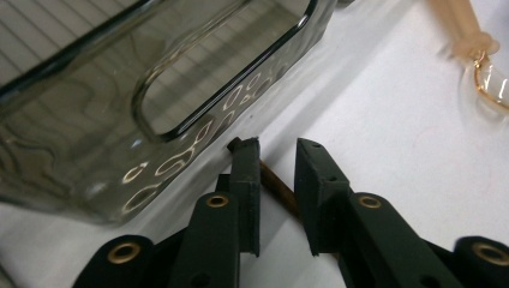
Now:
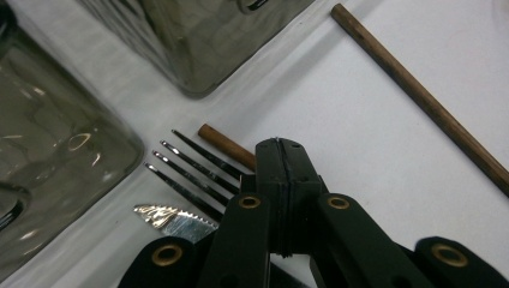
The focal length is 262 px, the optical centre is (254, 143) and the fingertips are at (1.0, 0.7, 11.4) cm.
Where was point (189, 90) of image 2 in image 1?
[100, 222]
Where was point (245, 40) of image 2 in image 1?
[172, 155]
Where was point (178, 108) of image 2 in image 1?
[88, 240]
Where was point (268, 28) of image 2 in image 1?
[207, 134]
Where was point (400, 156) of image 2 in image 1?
out of view
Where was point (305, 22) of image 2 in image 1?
[257, 114]
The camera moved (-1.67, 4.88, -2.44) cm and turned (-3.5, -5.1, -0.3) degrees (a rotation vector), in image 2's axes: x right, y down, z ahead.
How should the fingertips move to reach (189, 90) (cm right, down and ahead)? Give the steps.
Match in image 1: (100, 222)
Lens distortion: small
With the camera's turn undone = (100, 222) rotated by (3.5, 5.1, 0.3) degrees = (132, 201)
Shift in y = 201 - 90 = 111 px
Pixels from centre = 201 - 143 = 58 px
Depth = (focal length * move down - pixels from centre * move ahead) / shift = (262 * 4.88 - 58 * (-2.44)) / 111 = (1278.56 - (-141.52)) / 111 = 1420.08 / 111 = 12.8 cm
Right of the camera = (x - centre x) * depth / focal length = (189 - 254) * 12.8 / 262 = -3.2 cm
Down from the camera = (y - centre y) * depth / focal length = (90 - 143) * 12.8 / 262 = -2.6 cm
From the fingertips = (right, down, depth) - fingertips = (-3.2, -2.6, 12.8) - (1.0, 0.7, 11.4) = (-4.2, -3.3, 1.4) cm
Would closing now pinch that exact spot? no
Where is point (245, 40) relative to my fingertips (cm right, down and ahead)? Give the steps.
Match in image 1: (172, 155)
Lens distortion: small
With the camera's turn undone = (172, 155) rotated by (3.5, 5.1, 0.3) degrees = (197, 139)
Shift in y = 139 - 40 = 99 px
Pixels from centre = 139 - 143 = -4 px
Depth = (focal length * move down - pixels from centre * move ahead) / shift = (262 * 4.88 - (-4) * (-2.44)) / 99 = (1278.56 - 9.76) / 99 = 1268.8 / 99 = 12.8 cm
Right of the camera = (x - centre x) * depth / focal length = (245 - 254) * 12.8 / 262 = -0.4 cm
Down from the camera = (y - centre y) * depth / focal length = (40 - 143) * 12.8 / 262 = -5.0 cm
From the fingertips = (right, down, depth) - fingertips = (-0.4, -5.0, 12.8) - (1.0, 0.7, 11.4) = (-1.4, -5.7, 1.4) cm
Would closing now pinch that exact spot? no
